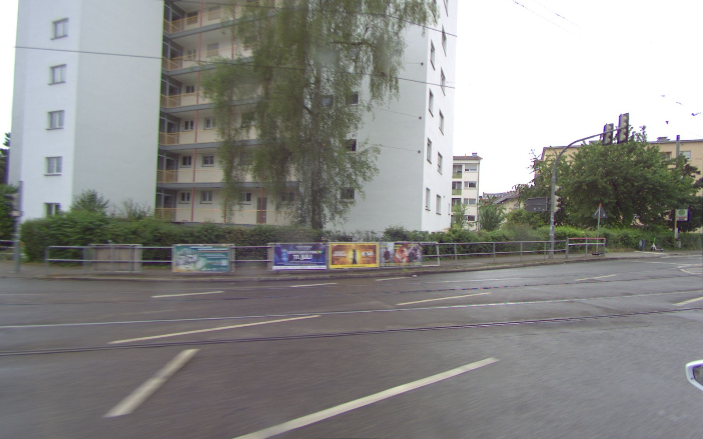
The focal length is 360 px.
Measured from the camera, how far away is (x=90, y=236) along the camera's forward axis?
48.9 feet

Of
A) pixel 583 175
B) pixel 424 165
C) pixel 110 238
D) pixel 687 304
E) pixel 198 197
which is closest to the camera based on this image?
pixel 687 304

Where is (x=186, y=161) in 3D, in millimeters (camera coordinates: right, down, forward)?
(-13354, -4675, 28666)

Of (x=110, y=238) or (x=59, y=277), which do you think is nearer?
(x=59, y=277)

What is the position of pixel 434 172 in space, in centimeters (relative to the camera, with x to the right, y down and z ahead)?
(521, -316, 2357)

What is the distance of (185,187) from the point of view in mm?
28428

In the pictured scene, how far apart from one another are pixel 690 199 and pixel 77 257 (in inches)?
1853

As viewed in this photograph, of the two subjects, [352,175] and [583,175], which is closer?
[352,175]

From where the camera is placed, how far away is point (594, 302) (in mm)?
7071

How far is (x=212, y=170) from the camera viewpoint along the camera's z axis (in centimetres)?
2746

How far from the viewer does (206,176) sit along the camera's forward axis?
90.7ft

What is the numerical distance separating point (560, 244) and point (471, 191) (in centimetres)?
3924

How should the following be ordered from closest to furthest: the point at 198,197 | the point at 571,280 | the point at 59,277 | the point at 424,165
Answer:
the point at 571,280, the point at 59,277, the point at 424,165, the point at 198,197

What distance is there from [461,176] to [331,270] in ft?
176

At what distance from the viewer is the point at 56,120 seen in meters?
22.5

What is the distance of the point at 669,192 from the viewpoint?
3158cm

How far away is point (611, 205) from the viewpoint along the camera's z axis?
34.3 m

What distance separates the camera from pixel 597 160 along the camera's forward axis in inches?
1226

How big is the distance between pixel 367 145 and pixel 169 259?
1203 cm

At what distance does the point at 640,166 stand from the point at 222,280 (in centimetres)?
3543

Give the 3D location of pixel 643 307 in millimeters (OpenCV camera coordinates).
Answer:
(5280, 1494, 6574)

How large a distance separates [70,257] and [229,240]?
28.4ft

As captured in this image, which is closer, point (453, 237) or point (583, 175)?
point (453, 237)
